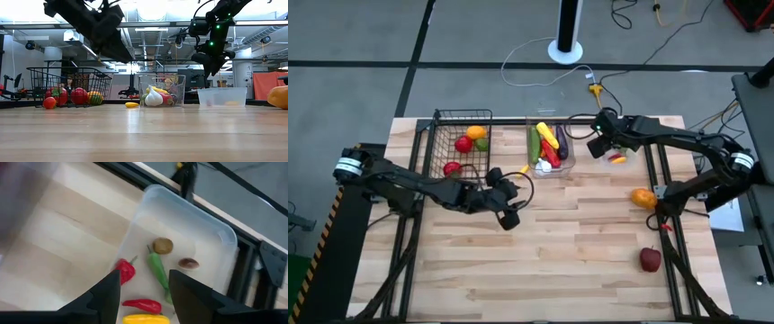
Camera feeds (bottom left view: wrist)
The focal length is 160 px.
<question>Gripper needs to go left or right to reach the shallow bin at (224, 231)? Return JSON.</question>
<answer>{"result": "right"}</answer>
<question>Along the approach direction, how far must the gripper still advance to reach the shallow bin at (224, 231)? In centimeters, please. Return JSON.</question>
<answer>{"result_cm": 10.4}</answer>
